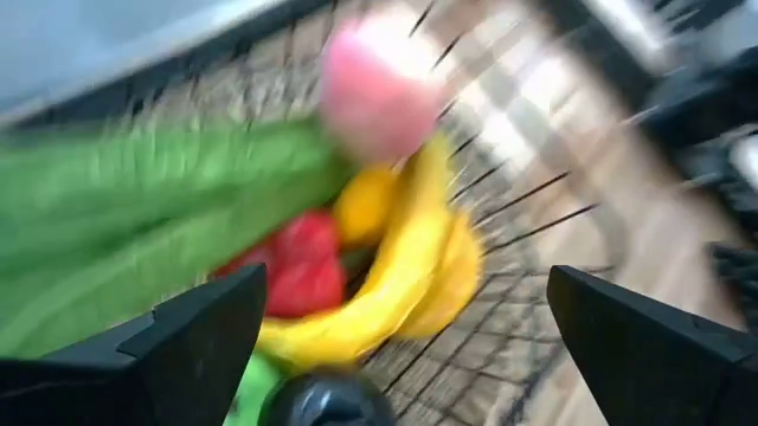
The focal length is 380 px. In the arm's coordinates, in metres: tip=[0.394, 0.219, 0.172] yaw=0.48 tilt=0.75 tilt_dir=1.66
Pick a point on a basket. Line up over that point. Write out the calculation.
Basket: at (458, 378)
Going straight down, the gripper lands at: (333, 314)
Offset right in the picture: about 0.117 m
Offset up in the picture: about -0.040 m
Picture right, in the arm's axes = (cos(yaw), sin(yaw)) = (cos(0.48), sin(0.48)) = (0.887, 0.462)
Picture up, in the arm's axes = (-sin(yaw), cos(yaw)) = (-0.462, 0.887)
Move = offset right * picture right + offset up * picture up = 0.117 * (0.887, 0.462) + (-0.040) * (-0.462, 0.887) = (0.122, 0.019) m
Goal = tip + move = (0.394, 0.219) + (0.122, 0.019) = (0.516, 0.238) m
Length of the move = sqrt(0.122^2 + 0.019^2) = 0.123 m
Lined up before moving (within 0.02 m)? 0.123 >= 0.02, so no
